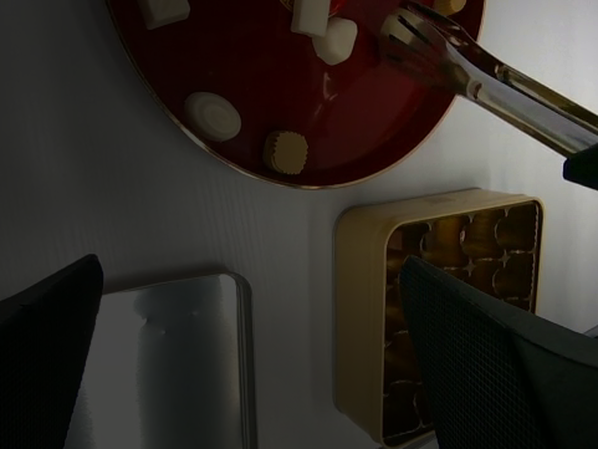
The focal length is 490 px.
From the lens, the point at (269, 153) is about 321 millimetres away.
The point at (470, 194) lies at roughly 435 millimetres from the camera.
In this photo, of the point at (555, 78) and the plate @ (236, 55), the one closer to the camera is the plate @ (236, 55).
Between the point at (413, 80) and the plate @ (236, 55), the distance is 132 millimetres.
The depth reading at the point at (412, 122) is 392 millimetres.
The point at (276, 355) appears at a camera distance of 377 millimetres.
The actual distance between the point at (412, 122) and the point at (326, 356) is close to 200 millimetres.
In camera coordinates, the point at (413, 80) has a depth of 357 millimetres.
